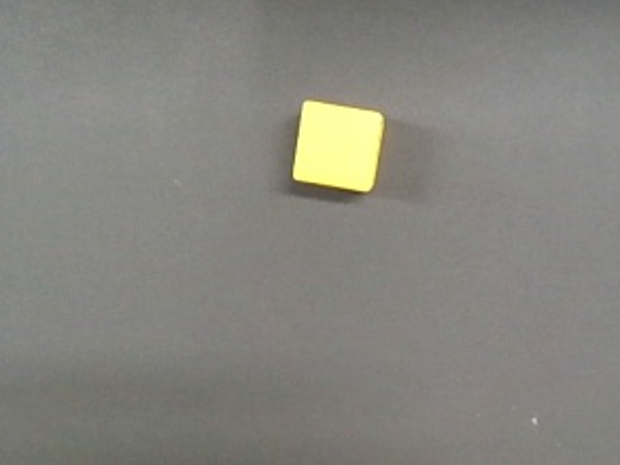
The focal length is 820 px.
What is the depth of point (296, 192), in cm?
56.8
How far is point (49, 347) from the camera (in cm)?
59.1
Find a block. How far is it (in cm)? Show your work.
Location: (338, 136)
Opposite edges: (331, 188), (345, 106)
Apparent size = sqrt((345 - 331)**2 + (188 - 106)**2) = 83 px
True size ~ 5.1 cm
Depth = focal length * true size / apparent size = 820 * 5.1 / 83 = 50.4 cm
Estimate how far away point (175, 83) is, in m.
0.559
